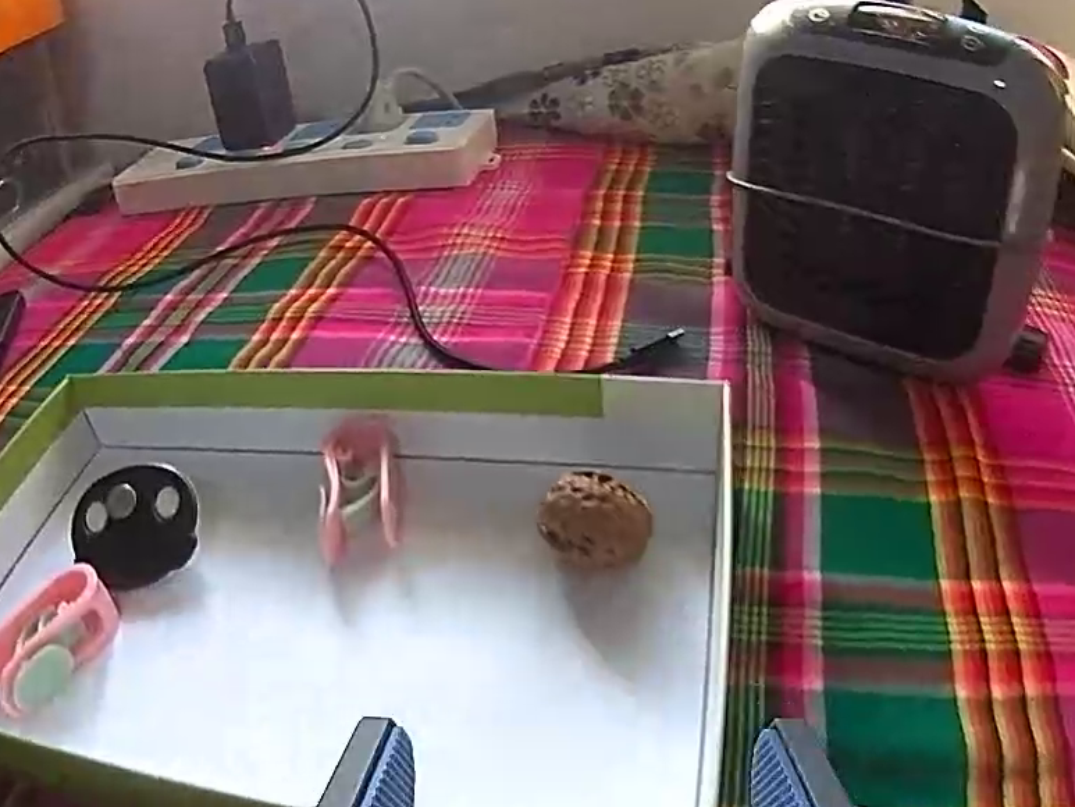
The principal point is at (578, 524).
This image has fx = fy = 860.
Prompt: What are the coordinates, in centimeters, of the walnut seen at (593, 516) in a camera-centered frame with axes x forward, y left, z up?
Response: [22.8, -0.5, 0.2]

